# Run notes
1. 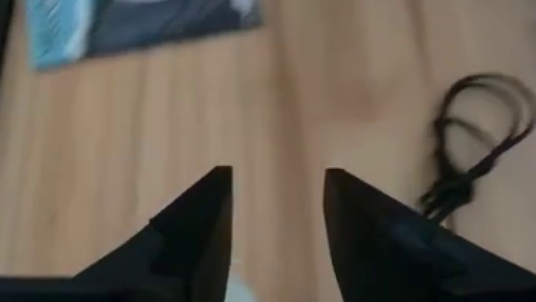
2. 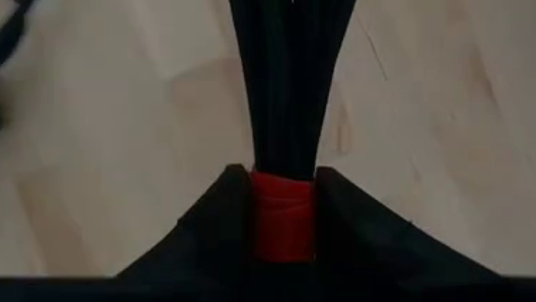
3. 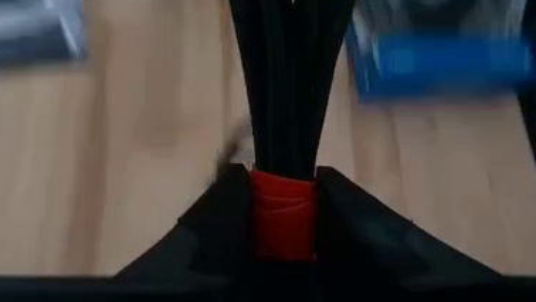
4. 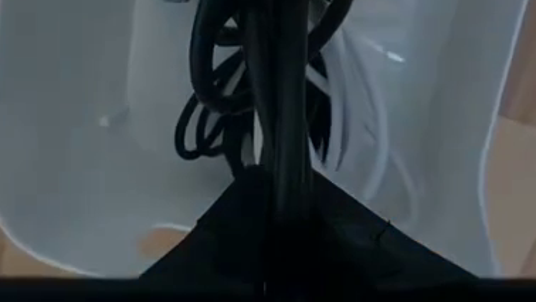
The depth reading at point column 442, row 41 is 176 millimeters.
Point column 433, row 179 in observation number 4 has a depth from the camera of 190 millimeters.
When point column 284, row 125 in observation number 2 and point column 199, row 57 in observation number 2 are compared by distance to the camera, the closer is point column 284, row 125 in observation number 2.
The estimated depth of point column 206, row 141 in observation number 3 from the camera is 467 millimeters.
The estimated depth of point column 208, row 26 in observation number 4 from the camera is 100 millimeters.
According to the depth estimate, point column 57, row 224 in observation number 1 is 365 millimeters from the camera.
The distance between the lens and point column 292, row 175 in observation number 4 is 91 millimeters.
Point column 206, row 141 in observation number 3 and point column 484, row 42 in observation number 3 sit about 304 millimeters from each other.
